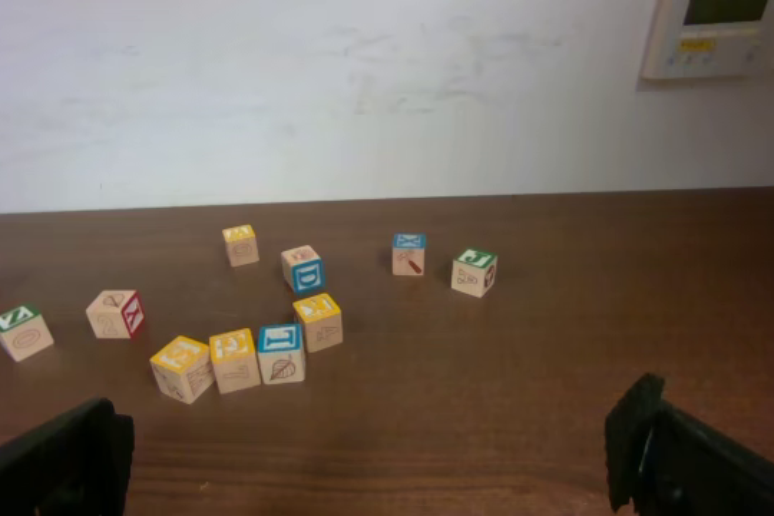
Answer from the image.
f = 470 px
If the cube at (181, 363) gets towed away from the middle of the image, which side goes last, right or left?
Right
Which way should the cube at (181, 363) slide to reach the farther side edge of the photo, right or left?
Right
